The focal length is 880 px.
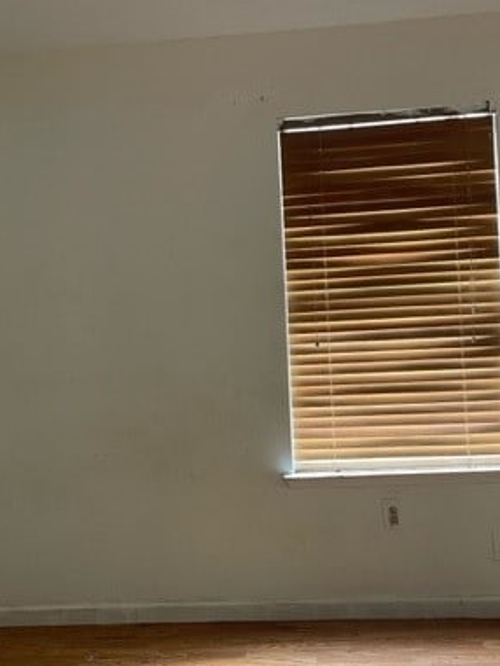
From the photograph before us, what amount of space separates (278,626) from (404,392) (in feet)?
3.70

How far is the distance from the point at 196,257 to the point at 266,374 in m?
0.60

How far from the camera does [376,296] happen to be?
382 cm

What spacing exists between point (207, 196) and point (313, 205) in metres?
0.47

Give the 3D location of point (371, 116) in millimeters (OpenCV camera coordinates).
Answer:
(534, -953, 3837)

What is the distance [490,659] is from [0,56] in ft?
10.7

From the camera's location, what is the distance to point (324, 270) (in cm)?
385

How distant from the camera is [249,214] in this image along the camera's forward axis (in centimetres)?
386

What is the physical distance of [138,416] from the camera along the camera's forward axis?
3.89 m

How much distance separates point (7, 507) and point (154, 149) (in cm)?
172

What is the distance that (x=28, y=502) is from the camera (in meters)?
3.93

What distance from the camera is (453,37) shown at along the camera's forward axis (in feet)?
12.4

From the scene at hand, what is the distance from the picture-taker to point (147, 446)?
12.8 ft

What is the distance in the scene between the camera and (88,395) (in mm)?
3916

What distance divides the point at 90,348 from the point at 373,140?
61.1 inches

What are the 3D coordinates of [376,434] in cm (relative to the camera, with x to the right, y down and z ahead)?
(55, 44, 383)

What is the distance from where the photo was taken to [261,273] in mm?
3849

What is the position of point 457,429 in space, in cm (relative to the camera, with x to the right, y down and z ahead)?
(89, 41, 378)
